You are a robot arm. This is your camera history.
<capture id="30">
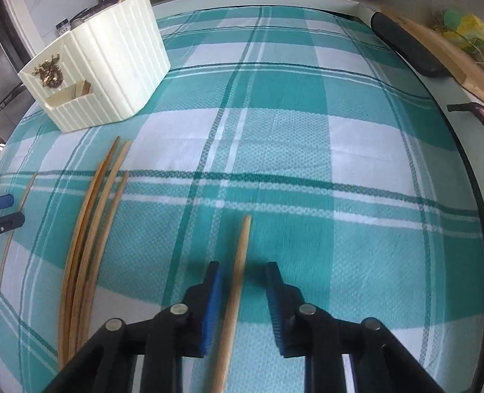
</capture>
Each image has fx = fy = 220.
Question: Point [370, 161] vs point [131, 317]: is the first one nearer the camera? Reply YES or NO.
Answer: NO.

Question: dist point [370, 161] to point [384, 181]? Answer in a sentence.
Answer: Point [384, 181] lies at a distance from point [370, 161] of about 2.0 centimetres.

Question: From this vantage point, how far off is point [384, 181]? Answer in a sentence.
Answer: The image puts point [384, 181] at a depth of 14.3 centimetres.

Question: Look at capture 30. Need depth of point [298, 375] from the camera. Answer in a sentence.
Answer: The distance between the lens and point [298, 375] is 9.0 centimetres.

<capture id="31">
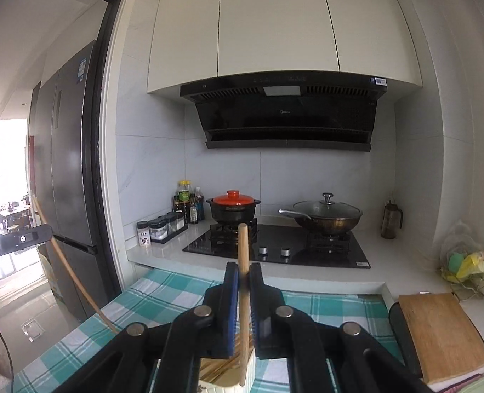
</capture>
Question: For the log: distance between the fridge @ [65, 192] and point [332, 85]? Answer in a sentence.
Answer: From the fridge @ [65, 192] to point [332, 85] it is 136.0 centimetres.

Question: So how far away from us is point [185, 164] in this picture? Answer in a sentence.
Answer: The image puts point [185, 164] at a depth of 134.6 centimetres.

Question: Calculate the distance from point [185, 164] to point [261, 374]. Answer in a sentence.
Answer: The Euclidean distance from point [185, 164] to point [261, 374] measures 122.6 centimetres.

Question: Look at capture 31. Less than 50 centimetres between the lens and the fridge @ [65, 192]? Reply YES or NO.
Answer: NO.

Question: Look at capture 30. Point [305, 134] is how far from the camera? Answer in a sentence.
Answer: The camera's distance to point [305, 134] comes out to 16.9 centimetres.

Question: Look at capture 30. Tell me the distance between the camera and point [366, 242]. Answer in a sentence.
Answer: The camera's distance to point [366, 242] comes out to 12.3 centimetres.

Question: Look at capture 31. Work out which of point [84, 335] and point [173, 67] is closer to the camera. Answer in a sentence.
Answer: Of point [84, 335] and point [173, 67], the one in front from the camera's view is point [84, 335].

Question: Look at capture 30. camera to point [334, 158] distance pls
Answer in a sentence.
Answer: The z-distance from the camera to point [334, 158] is 15.7 centimetres.

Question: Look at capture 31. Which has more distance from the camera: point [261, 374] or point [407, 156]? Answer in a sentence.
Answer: Between point [407, 156] and point [261, 374], the one lying at greater depth is point [407, 156].

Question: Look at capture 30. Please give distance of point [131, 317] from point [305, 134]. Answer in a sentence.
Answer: Taking depth into account, point [131, 317] and point [305, 134] are 18.9 centimetres apart.

